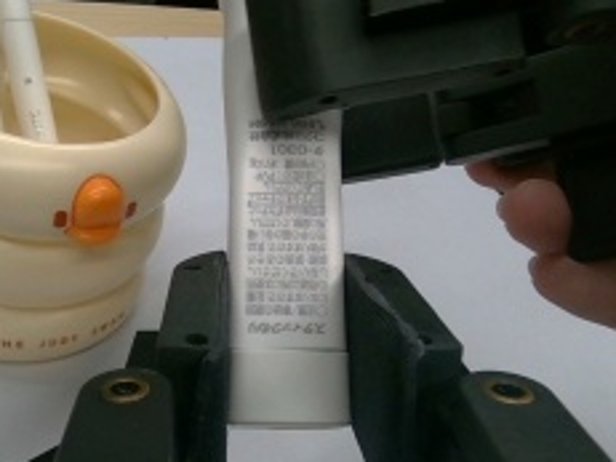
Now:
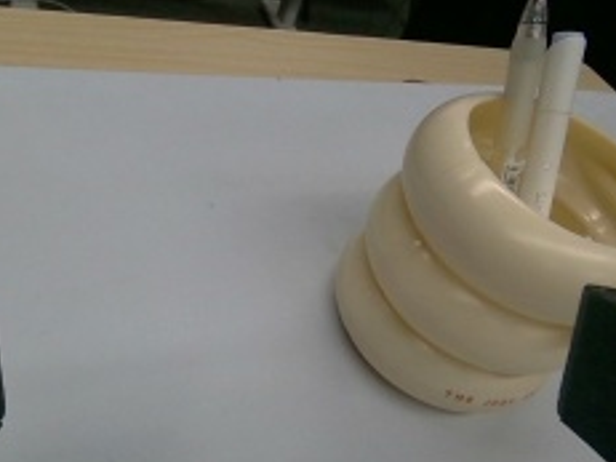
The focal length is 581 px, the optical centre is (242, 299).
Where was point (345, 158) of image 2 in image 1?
out of view
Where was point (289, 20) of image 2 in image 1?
hidden
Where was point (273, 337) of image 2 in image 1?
out of view
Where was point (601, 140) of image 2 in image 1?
[104, 50]
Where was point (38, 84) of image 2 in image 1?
out of view
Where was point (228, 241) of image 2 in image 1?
out of view
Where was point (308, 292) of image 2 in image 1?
out of view
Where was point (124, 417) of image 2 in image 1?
out of view
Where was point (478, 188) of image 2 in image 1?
out of view
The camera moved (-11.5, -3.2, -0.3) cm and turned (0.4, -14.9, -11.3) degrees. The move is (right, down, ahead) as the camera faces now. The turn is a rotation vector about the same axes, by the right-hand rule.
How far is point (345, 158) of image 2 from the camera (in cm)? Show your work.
Same point in image 1: out of view, so can't triangulate
Estimated depth ≈ 33.8 cm
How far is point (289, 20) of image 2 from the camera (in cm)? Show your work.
Same point in image 1: hidden, so can't triangulate
Estimated depth ≈ 168.9 cm
